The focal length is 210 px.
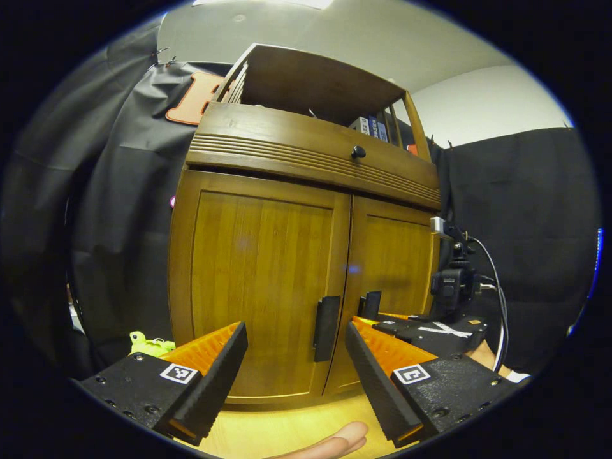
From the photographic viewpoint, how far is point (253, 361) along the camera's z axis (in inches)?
9.91

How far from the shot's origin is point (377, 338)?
0.112 metres

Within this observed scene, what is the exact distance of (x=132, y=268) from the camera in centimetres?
42.8

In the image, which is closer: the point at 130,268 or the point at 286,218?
the point at 286,218

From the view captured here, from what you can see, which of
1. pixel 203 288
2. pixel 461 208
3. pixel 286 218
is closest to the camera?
pixel 203 288

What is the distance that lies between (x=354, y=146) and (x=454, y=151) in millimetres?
1193

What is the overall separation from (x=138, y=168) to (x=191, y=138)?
0.211 meters

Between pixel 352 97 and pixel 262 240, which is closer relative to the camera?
pixel 262 240

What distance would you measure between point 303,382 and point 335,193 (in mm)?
394

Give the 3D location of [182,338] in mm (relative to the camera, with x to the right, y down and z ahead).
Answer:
(-176, 178, 212)

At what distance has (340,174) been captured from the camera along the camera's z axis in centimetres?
32.2

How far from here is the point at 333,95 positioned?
0.593 m

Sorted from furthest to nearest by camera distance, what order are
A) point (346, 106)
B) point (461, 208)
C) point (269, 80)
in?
point (461, 208)
point (346, 106)
point (269, 80)

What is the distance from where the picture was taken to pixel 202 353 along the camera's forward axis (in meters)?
0.084

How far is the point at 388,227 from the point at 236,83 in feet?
1.891

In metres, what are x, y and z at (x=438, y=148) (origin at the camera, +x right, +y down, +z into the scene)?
(0.874, -0.602, 1.033)

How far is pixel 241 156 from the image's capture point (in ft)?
0.879

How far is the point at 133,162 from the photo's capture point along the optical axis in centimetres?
40.8

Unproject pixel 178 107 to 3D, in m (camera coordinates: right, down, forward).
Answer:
(-0.448, -0.501, 0.492)

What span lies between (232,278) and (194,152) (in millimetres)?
211

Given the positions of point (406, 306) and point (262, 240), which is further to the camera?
point (406, 306)

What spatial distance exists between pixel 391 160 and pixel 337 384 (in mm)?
538

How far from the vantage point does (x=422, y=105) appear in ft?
4.281
